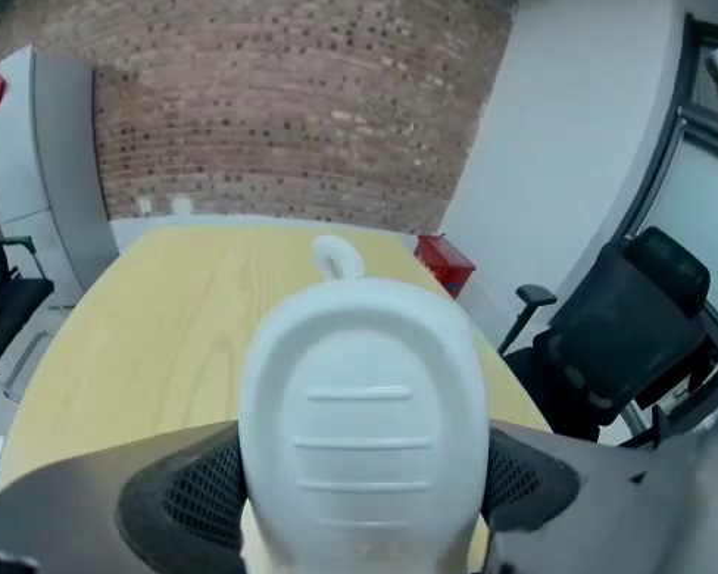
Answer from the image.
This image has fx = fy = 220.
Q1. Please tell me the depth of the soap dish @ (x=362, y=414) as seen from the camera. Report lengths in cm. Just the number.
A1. 7.3

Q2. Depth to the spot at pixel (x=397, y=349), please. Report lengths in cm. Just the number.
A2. 7.7

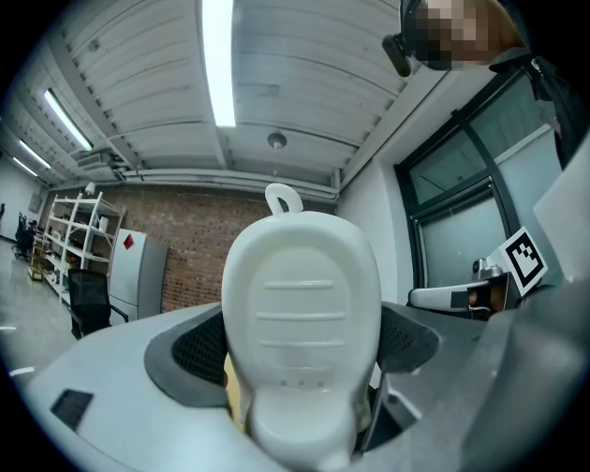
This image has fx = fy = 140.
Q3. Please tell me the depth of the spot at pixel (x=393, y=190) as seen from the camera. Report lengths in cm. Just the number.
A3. 129.2

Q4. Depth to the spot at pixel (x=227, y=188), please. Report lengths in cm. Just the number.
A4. 203.5

